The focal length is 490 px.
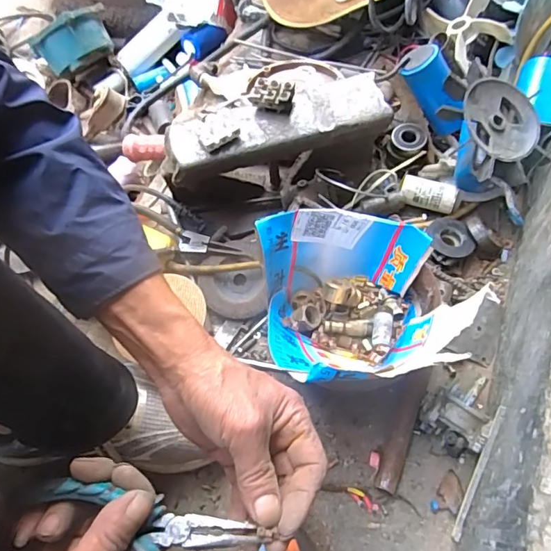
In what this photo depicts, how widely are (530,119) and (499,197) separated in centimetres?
10.1

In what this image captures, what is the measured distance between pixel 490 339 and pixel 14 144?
19.17 inches

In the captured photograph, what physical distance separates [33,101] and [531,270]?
1.572 ft

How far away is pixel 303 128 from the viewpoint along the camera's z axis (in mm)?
543

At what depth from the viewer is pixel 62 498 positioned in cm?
30.9

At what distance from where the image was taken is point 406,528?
1.512 ft

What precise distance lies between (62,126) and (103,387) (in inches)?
7.26

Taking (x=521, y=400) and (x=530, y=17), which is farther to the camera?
(x=530, y=17)

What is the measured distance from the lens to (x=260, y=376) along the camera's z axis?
1.129 ft

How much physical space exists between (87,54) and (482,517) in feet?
3.376

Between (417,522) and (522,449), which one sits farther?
(417,522)

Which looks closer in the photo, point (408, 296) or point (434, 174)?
point (408, 296)

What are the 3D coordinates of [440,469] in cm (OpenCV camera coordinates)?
(16.8, 19.7, 48.4)

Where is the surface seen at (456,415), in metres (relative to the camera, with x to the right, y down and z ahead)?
(0.174, 0.135, 0.459)

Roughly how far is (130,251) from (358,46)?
0.605 metres

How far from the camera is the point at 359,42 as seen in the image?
78.2 centimetres

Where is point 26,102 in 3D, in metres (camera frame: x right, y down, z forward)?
(-0.160, -0.111, 0.318)

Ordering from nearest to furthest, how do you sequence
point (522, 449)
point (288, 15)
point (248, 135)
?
point (522, 449) → point (248, 135) → point (288, 15)

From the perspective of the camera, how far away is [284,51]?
2.582 feet

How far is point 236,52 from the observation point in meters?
0.818

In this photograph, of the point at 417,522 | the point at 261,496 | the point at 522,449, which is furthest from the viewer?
the point at 417,522

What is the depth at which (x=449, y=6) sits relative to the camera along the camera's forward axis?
2.522 ft

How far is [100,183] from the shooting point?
0.343 metres
